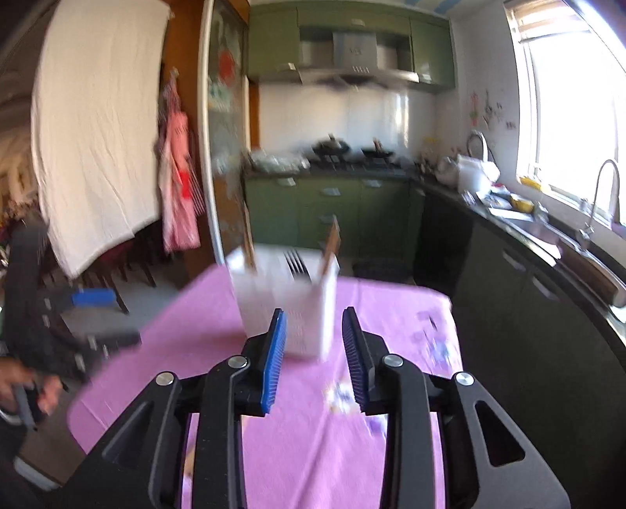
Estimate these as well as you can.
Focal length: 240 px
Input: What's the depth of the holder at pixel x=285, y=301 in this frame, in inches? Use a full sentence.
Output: Along the camera's viewing axis, the holder at pixel x=285, y=301 is 11.9 inches out.
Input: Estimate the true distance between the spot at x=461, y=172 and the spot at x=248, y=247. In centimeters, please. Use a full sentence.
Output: The 3D distance between the spot at x=461, y=172 and the spot at x=248, y=247 comes to 128.5 centimeters.
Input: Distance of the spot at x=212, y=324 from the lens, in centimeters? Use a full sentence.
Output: Looking through the camera, the spot at x=212, y=324 is about 42.9 centimeters away.
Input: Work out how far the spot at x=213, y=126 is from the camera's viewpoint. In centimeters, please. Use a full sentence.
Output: The camera sees the spot at x=213, y=126 at a depth of 118.9 centimeters.
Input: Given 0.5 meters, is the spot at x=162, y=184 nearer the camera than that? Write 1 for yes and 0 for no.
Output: 0
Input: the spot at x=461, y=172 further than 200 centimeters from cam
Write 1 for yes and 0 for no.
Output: 0
